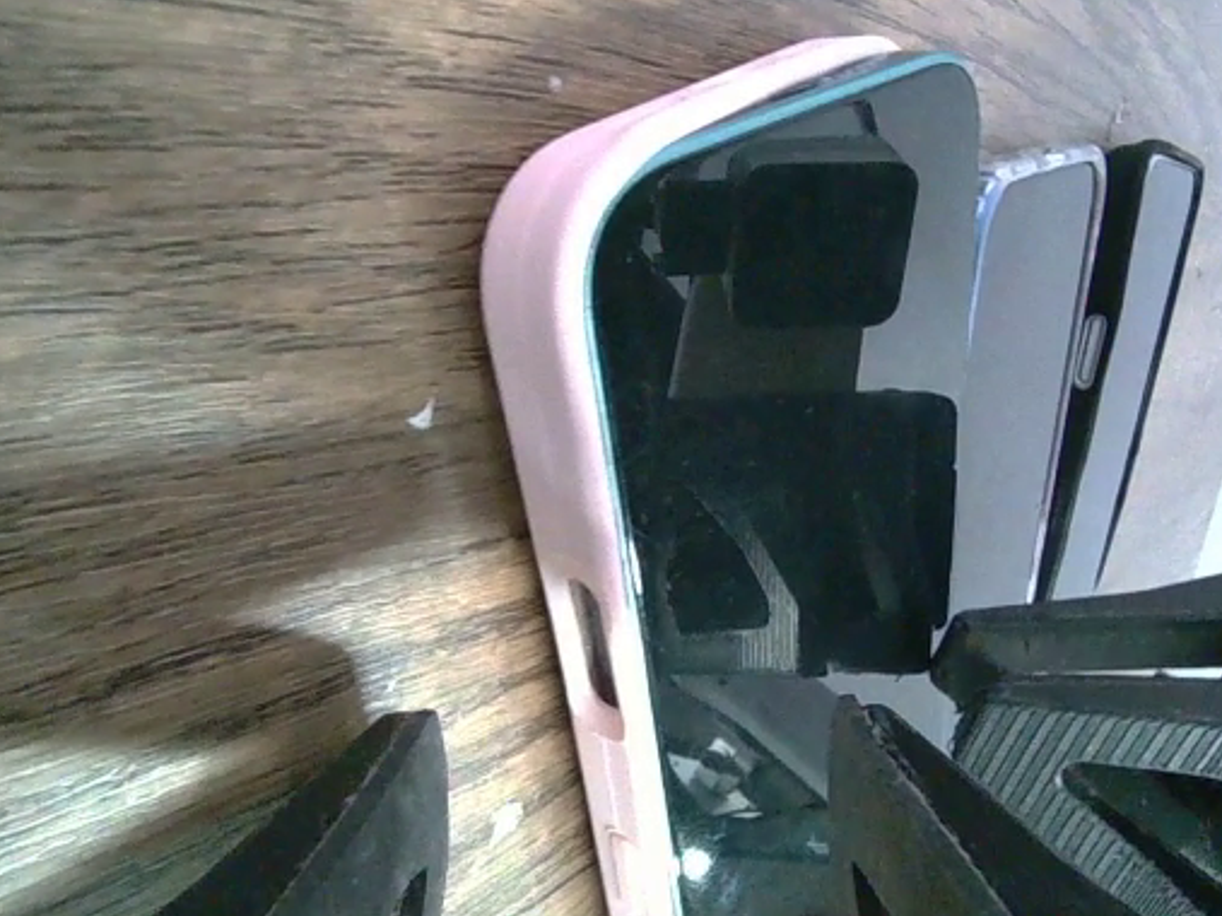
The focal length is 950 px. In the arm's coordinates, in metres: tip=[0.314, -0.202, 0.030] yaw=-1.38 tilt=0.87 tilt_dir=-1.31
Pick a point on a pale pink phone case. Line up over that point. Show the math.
Pale pink phone case: pixel (579, 519)
Spot straight below the gripper: (489, 678)
Offset right in the image ≈ 0.004 m
Offset up in the image ≈ 0.023 m
Image right, in the arm's axes = (cos(yaw), sin(yaw)) = (cos(-1.38), sin(-1.38)) = (0.190, -0.982)
Image up, in the arm's axes = (-sin(yaw), cos(yaw)) = (0.982, 0.190)
Move = offset right · image right + offset up · image up = 0.004 · (0.190, -0.982) + 0.023 · (0.982, 0.190) = (0.023, 0.000) m
Target = tip + move = (0.314, -0.202) + (0.023, 0.000) = (0.337, -0.202) m
Distance to move = √(0.023² + 0.000²) = 0.023 m
Lined up before the move (within 0.02 m)? 0.023 ≥ 0.02, so no
